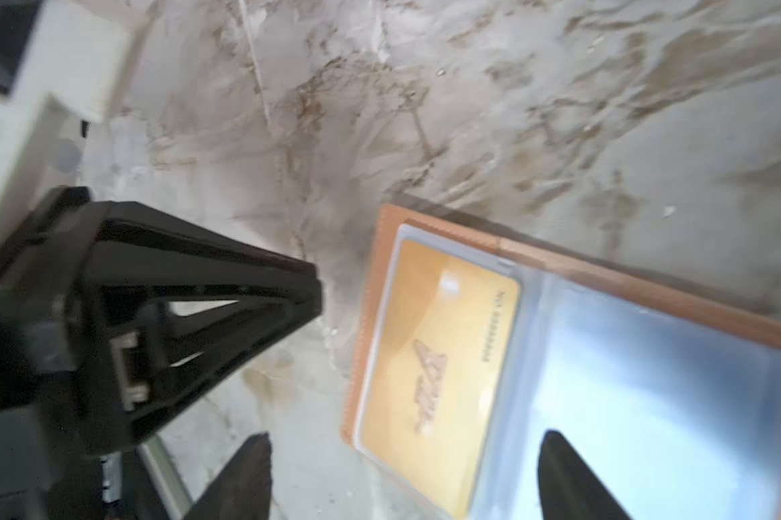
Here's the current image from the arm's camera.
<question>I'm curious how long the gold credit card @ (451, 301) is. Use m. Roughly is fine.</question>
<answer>Around 0.09 m, longest side.</answer>
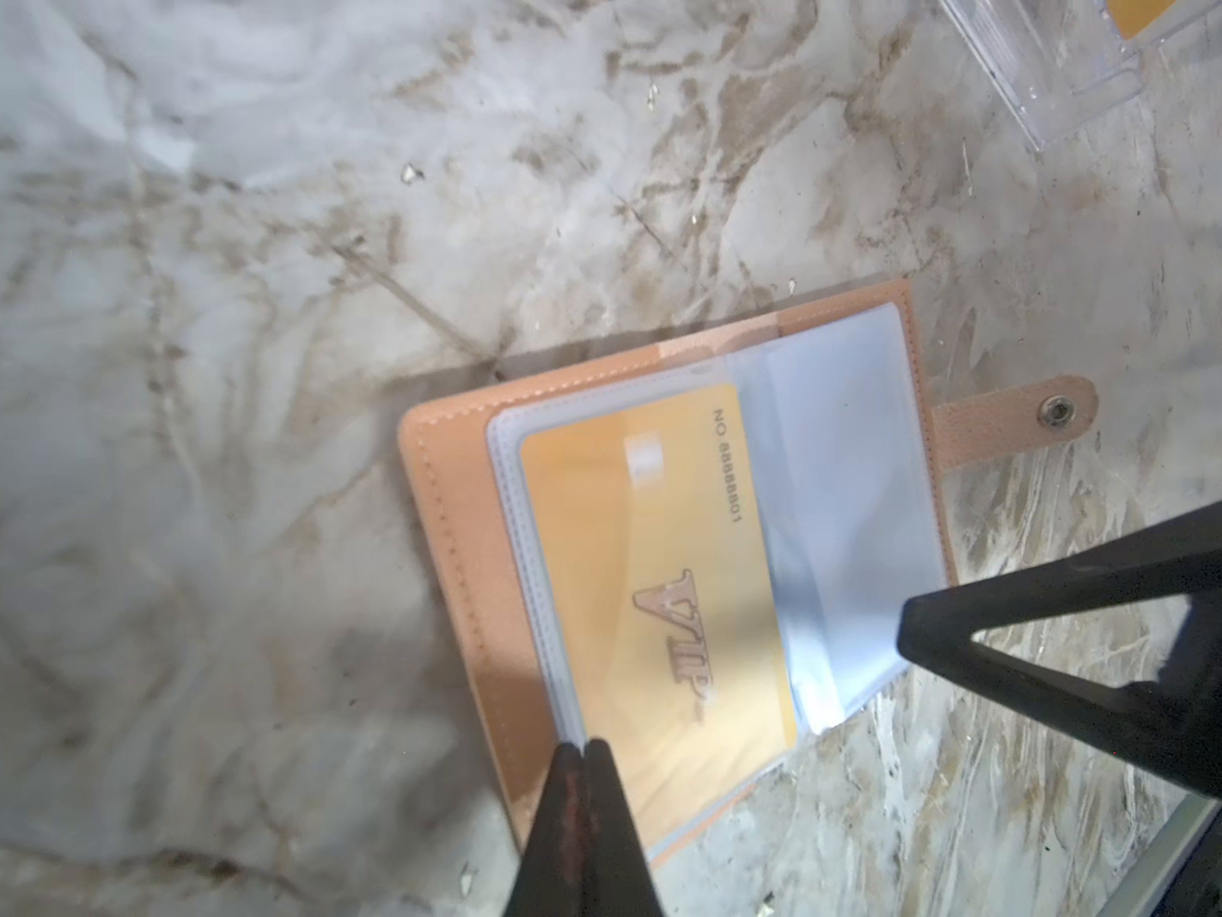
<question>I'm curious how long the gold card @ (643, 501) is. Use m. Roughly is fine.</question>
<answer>Around 0.09 m, longest side.</answer>
